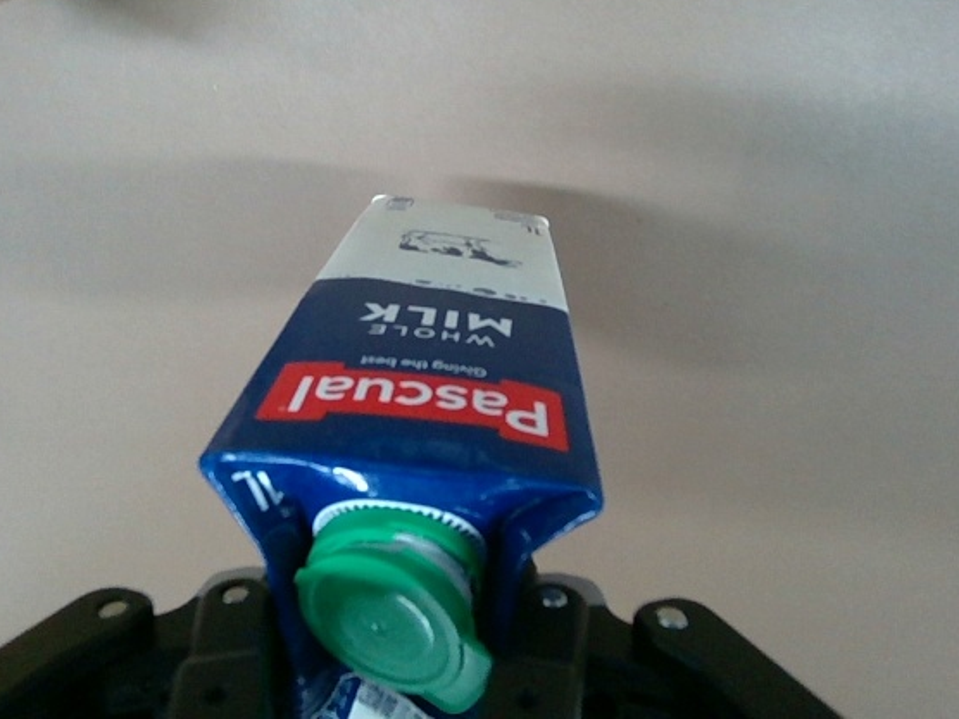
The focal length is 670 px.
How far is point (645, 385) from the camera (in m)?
0.451
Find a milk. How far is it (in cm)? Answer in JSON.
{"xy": [416, 357], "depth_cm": 14.6}
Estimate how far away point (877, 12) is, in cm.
36.2
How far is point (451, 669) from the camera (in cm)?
11.3
